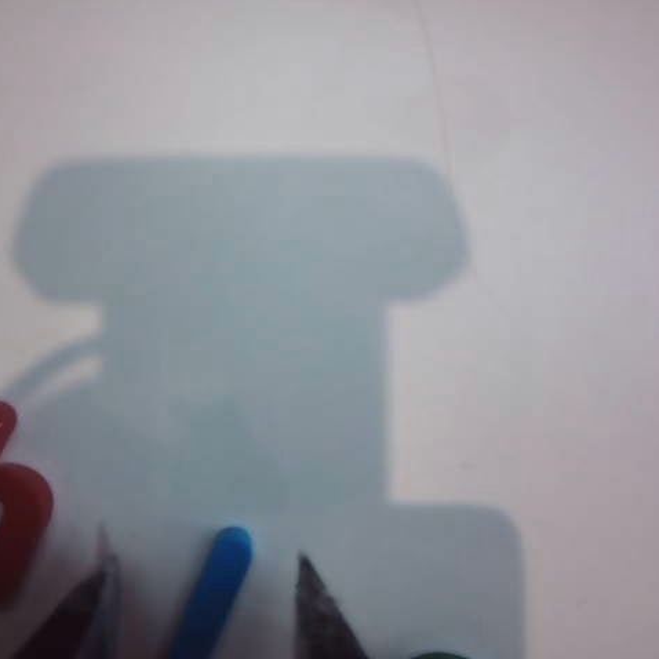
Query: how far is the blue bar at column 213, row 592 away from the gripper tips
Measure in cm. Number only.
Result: 1.5
